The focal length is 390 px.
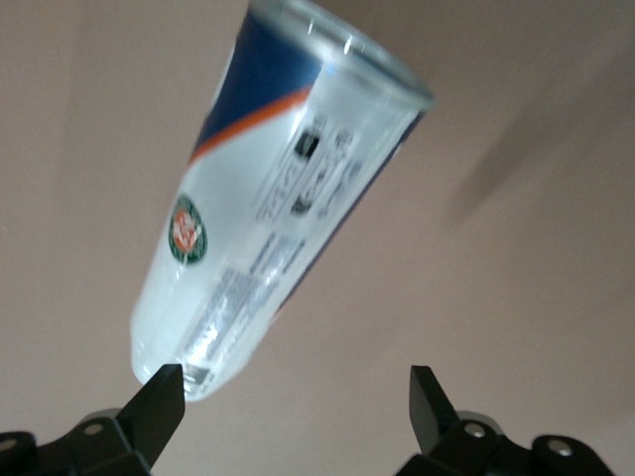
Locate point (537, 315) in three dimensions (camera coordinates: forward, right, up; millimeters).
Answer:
(245, 139, -47)

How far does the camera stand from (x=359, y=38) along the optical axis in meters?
0.17

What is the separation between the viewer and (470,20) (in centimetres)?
16.2

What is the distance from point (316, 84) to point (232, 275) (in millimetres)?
82

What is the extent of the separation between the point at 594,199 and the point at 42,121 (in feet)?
0.98

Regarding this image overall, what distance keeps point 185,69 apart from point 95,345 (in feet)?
0.79

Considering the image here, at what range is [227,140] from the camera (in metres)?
0.13

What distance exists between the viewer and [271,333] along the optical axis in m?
0.28

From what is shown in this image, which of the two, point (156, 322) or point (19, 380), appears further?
point (19, 380)

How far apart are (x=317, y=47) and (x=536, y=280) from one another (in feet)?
0.64

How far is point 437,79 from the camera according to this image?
0.18 meters

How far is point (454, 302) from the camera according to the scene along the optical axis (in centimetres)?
24.7

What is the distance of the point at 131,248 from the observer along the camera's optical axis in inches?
9.91

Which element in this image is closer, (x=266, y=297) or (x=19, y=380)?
(x=266, y=297)

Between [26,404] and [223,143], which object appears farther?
[26,404]

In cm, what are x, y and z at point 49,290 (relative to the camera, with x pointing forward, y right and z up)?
(28.2, -20.1, -3.5)

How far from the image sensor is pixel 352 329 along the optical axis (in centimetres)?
27.0

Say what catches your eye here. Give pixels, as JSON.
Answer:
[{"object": "clear ball can", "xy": [278, 198]}]
